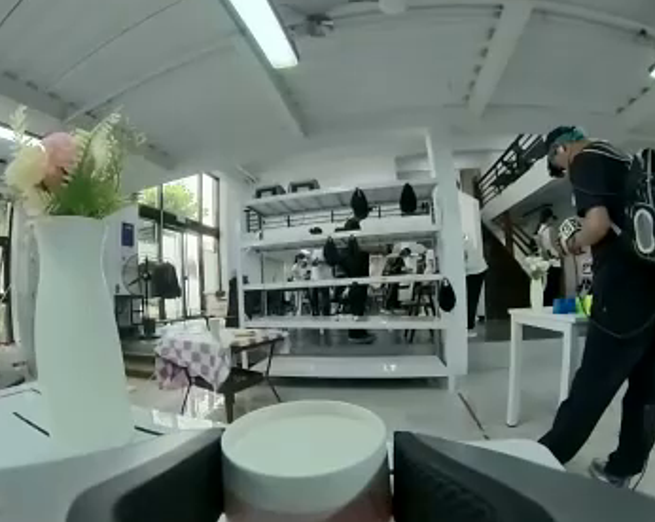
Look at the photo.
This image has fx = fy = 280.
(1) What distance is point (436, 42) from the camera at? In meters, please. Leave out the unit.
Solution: 2.08
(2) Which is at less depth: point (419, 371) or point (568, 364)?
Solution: point (568, 364)
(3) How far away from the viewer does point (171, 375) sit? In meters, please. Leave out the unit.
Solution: 1.74
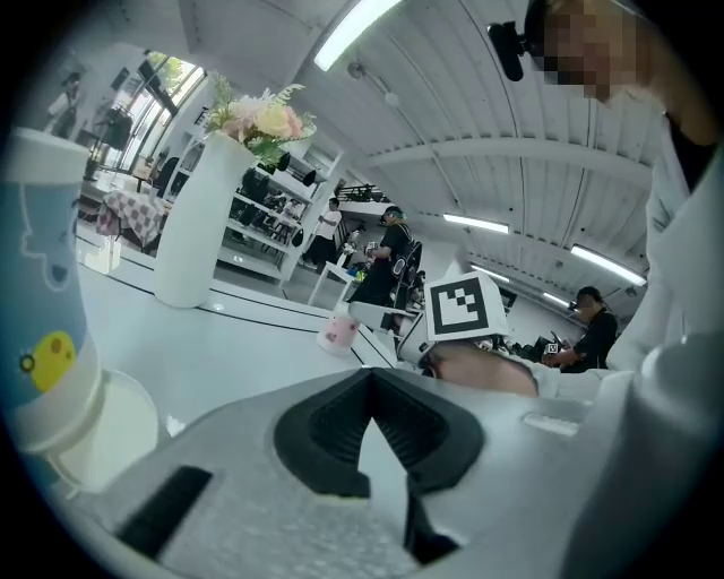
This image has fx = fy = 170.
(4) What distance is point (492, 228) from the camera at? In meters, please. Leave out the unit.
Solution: 2.38
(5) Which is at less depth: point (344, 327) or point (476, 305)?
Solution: point (476, 305)
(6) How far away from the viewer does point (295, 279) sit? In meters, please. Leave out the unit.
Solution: 3.38
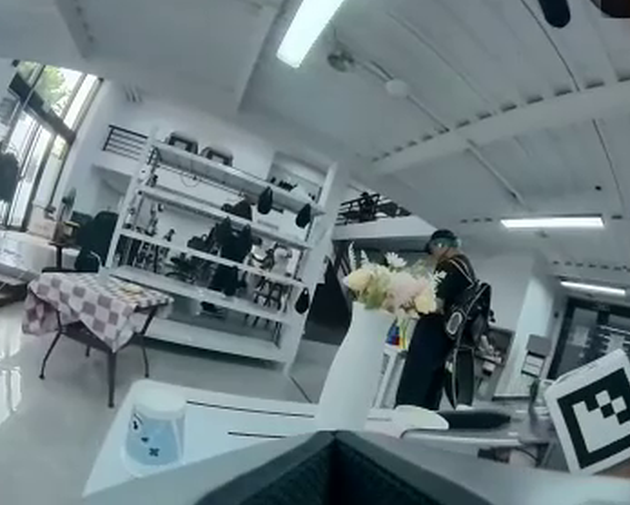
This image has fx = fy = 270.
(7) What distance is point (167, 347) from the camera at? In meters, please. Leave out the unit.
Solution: 2.49
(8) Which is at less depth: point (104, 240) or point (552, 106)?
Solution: point (552, 106)
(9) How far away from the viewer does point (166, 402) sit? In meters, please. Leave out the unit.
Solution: 0.24
